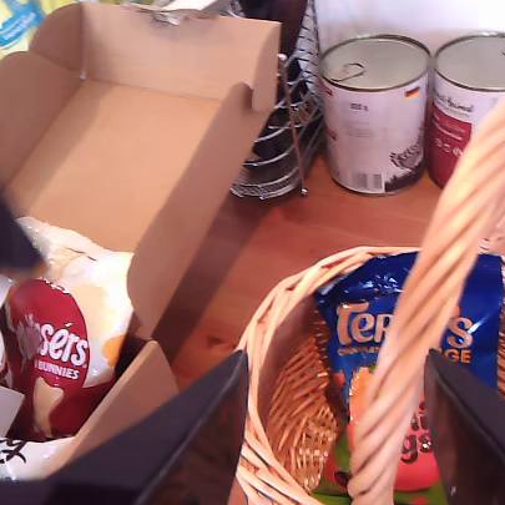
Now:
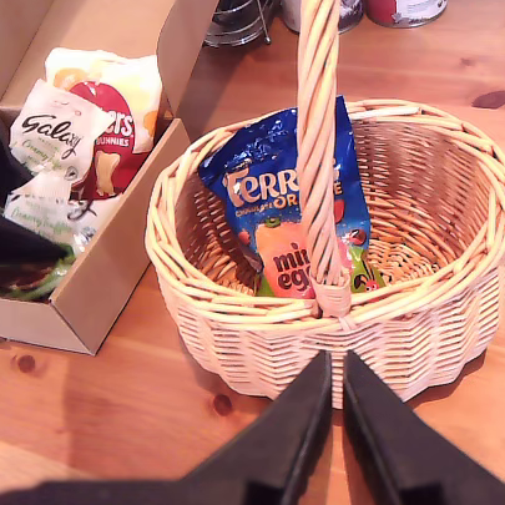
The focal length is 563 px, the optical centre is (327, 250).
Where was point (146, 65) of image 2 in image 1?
[120, 270]
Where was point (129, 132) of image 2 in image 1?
[81, 361]
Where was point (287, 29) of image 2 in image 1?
[330, 177]
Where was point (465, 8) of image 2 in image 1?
out of view
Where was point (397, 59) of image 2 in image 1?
hidden
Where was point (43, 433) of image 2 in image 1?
out of view
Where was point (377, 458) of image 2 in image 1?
on the gripper
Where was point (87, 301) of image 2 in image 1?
out of view
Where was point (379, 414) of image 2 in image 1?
on the gripper
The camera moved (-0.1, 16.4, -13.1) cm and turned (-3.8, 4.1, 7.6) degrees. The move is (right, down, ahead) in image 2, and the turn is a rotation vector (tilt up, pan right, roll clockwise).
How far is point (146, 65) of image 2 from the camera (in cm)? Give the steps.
Same point in image 1: (120, 270)
Lens distortion: small
Corrected for the turn = (120, 270) rotated by (3.8, -4.1, -7.6) degrees = (76, 263)
Parallax in y = 263 - 65 = 198 px
Pixels from centre = 263 - 250 = 13 px
Depth = (focal length × move down - pixels from centre × move ahead) / parallax = (563 × 16.4 - 13 × (-13.1)) / 198 = (9233.2 - (-170.3)) / 198 = 9403.5 / 198 = 47.5 cm
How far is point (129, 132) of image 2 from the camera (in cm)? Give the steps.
Same point in image 1: (81, 361)
Lens distortion: small
Corrected for the turn = (81, 361) rotated by (3.8, -4.1, -7.6) degrees = (50, 361)
Parallax in y = 361 - 132 = 229 px
Pixels from centre = 361 - 250 = 111 px
Depth = (focal length × move down - pixels from centre × move ahead) / parallax = (563 × 16.4 - 111 × (-13.1)) / 229 = (9233.2 - (-1454.1)) / 229 = 10687.3 / 229 = 46.7 cm
